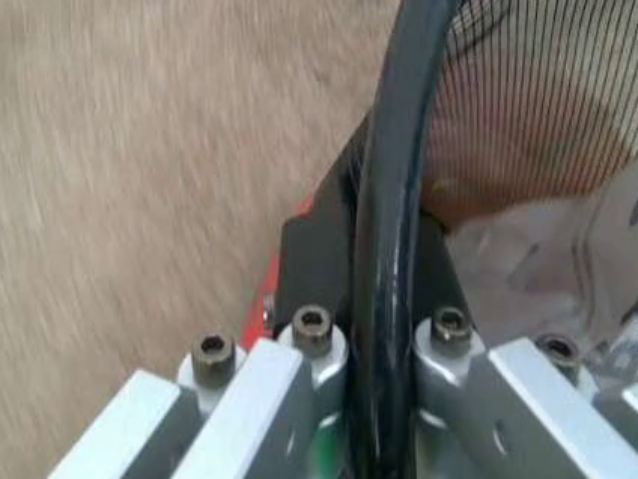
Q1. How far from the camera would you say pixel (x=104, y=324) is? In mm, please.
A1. 310 mm

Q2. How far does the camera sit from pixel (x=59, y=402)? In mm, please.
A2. 299 mm

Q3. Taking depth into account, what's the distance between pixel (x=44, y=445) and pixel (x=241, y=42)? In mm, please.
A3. 237 mm

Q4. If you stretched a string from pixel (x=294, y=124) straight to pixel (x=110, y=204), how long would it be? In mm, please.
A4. 134 mm

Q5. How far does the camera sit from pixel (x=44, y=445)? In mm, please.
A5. 295 mm

